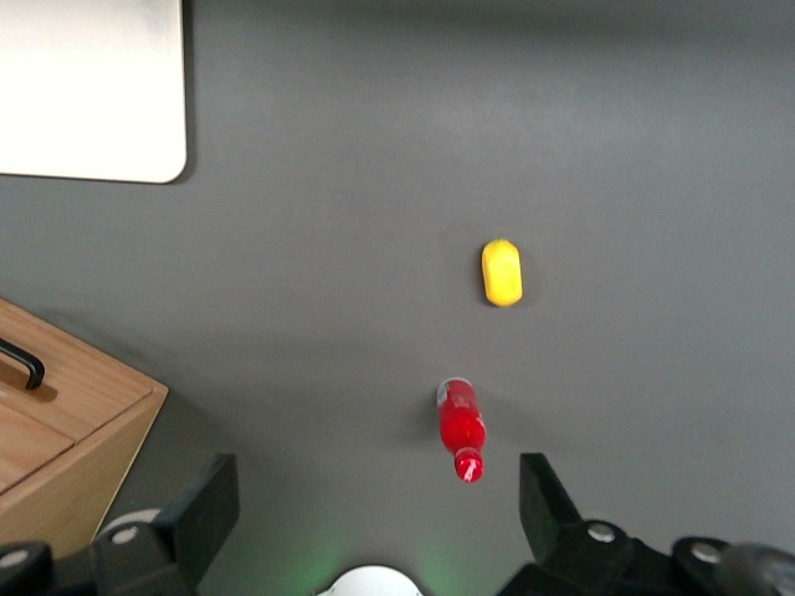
the yellow lemon how wide
(in cm)

The yellow lemon measures 4.6 centimetres across.

Which of the pale cream tray and the wooden two-drawer cabinet is at the greater distance from the camera?

Seen from the camera, of the pale cream tray and the wooden two-drawer cabinet the further one is the pale cream tray.

How long is the yellow lemon, measured along its longest visible side in cm?

Judging from the image, the yellow lemon is about 8.6 centimetres long.

